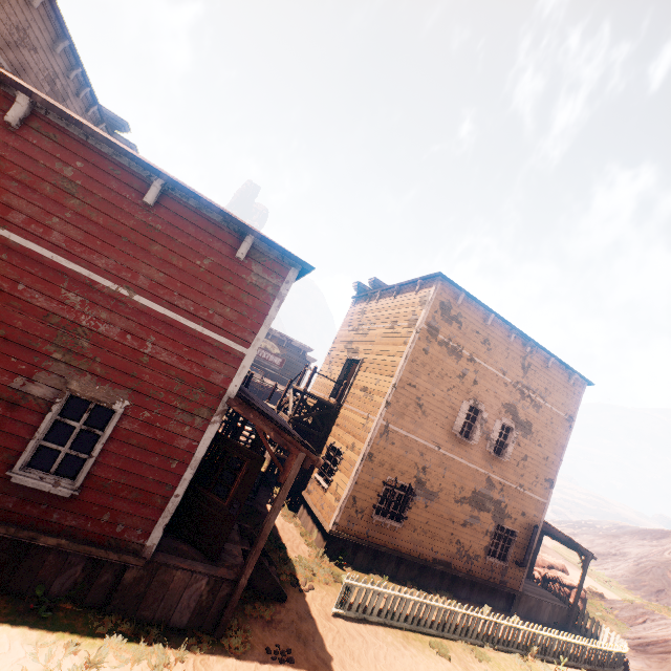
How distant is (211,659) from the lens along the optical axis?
227 inches

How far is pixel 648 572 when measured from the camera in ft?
125

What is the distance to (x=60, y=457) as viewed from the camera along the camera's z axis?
5.53m

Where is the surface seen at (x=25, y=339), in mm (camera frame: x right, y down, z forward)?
(-4931, 58, 5340)

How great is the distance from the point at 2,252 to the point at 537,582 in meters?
26.6

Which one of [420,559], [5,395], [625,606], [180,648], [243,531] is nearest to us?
[5,395]

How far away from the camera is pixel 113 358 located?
577 centimetres

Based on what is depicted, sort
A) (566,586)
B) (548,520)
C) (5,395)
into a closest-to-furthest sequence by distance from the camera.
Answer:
(5,395) → (566,586) → (548,520)

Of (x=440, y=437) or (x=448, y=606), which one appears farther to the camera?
(x=440, y=437)

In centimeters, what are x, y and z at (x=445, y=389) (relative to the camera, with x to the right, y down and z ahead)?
(436, 215, 1336)

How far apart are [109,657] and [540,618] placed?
18.1 metres

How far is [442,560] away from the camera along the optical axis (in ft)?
43.4

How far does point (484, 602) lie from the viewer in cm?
1416

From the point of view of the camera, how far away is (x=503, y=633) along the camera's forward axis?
36.3ft

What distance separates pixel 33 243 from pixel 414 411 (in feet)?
38.3

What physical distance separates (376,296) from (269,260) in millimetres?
11632

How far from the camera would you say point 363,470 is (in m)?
12.0

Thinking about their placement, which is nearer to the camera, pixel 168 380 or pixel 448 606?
pixel 168 380

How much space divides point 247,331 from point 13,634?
5.50 m

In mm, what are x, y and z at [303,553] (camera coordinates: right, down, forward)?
(-1065, 7244, 11172)

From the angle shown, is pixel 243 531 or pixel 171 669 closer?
pixel 171 669

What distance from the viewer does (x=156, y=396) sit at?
19.7 feet

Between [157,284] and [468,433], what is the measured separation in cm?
1282
